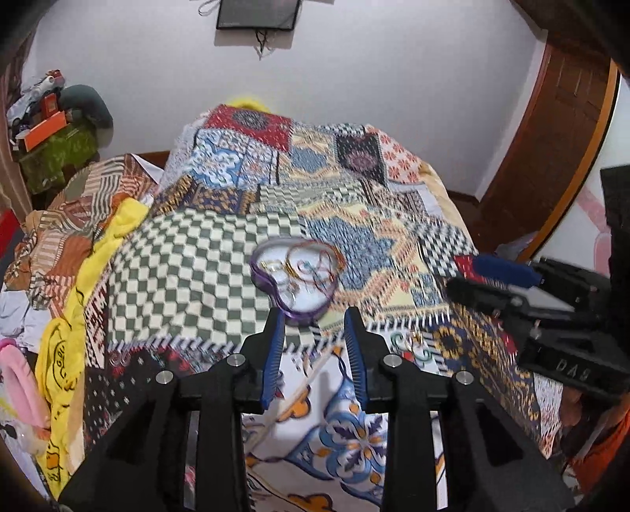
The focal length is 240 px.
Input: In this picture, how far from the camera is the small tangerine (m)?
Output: The camera can't see the small tangerine from here.
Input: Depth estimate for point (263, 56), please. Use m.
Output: Looks like 0.948m.
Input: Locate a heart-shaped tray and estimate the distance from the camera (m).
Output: (296, 275), 0.259m
